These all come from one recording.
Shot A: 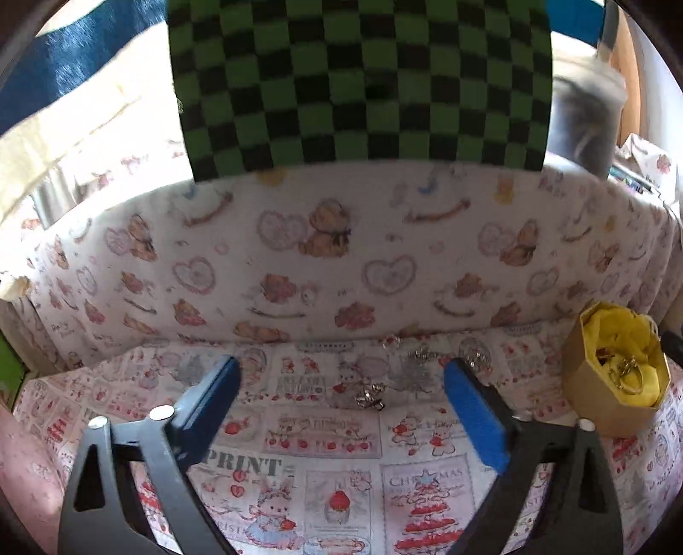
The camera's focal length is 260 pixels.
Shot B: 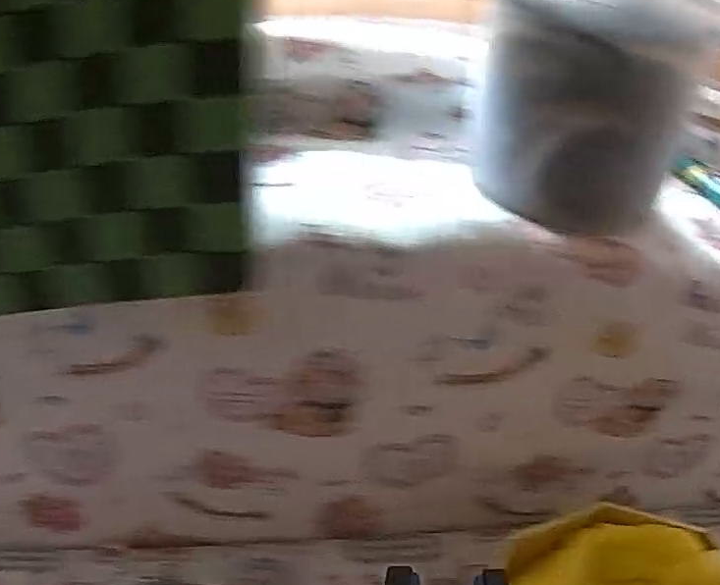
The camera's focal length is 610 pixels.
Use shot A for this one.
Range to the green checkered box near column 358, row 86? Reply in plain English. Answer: From where the picture was taken, the green checkered box near column 358, row 86 is about 3.1 inches away.
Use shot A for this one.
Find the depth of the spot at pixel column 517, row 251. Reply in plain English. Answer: The spot at pixel column 517, row 251 sits 6.0 inches from the camera.
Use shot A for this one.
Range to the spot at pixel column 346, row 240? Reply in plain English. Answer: Seen from the camera, the spot at pixel column 346, row 240 lies at a depth of 5.9 inches.
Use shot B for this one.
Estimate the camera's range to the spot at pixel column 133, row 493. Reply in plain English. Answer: The distance from the camera to the spot at pixel column 133, row 493 comes out to 8.8 inches.
